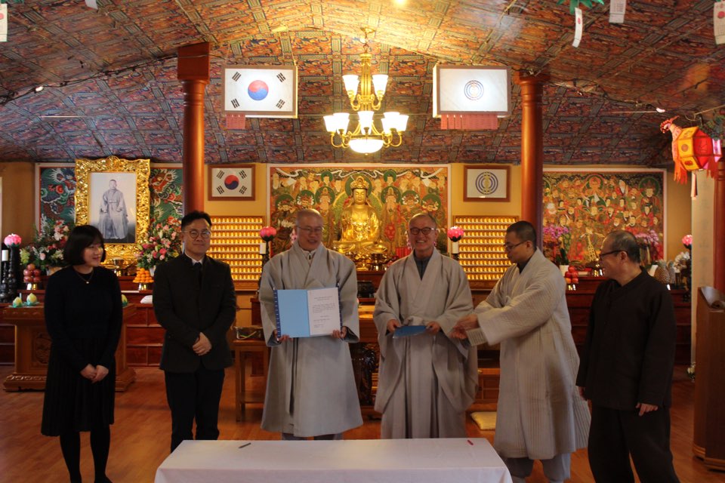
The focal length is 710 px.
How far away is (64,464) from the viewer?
4547 millimetres

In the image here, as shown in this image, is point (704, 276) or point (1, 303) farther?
point (1, 303)

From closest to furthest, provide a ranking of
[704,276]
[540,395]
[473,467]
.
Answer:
[473,467]
[540,395]
[704,276]

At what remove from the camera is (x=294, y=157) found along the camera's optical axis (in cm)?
1044

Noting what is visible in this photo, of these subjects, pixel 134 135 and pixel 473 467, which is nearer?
pixel 473 467

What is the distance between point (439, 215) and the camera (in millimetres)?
10523

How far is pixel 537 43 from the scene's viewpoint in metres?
6.41

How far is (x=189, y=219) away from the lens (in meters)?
3.81

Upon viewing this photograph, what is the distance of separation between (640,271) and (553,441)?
3.44 ft

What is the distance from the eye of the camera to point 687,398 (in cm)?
664

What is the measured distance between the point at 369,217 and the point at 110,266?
3.77m

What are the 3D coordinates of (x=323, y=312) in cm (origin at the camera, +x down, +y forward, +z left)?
(39, 388, 21)

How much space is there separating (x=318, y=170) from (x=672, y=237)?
5338 mm

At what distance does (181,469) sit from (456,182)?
8.39 metres

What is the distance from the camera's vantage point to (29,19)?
558 cm

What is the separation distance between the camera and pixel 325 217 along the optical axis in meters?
10.6

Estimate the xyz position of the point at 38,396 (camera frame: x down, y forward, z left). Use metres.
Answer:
(1.47, 6.74, 3.08)

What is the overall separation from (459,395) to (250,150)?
6942 millimetres

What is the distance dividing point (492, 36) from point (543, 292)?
374 cm

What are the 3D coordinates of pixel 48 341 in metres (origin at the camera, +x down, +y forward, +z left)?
(0.99, 7.02, 3.10)

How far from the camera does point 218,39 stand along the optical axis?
7652 mm

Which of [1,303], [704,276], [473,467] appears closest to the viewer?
[473,467]

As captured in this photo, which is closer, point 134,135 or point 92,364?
point 92,364
